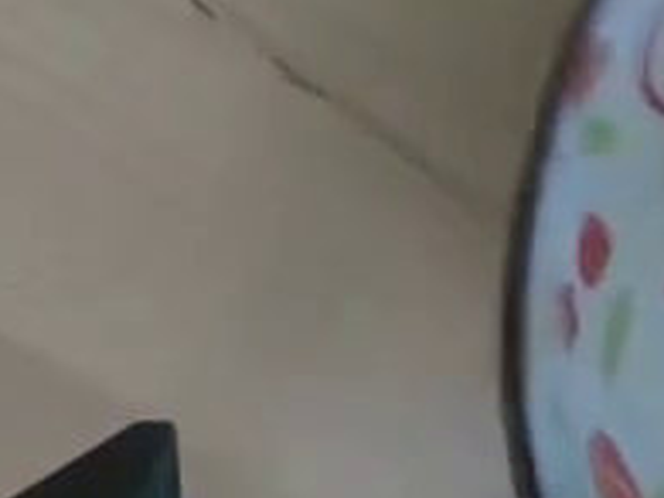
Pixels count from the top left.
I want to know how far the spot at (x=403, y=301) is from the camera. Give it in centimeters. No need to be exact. 15
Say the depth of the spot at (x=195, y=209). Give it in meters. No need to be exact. 0.14
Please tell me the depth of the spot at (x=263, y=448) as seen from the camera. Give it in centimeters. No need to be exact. 15
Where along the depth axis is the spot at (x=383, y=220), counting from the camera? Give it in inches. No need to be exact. 6
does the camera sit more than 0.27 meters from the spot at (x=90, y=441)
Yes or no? no
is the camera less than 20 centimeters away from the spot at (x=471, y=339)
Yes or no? yes
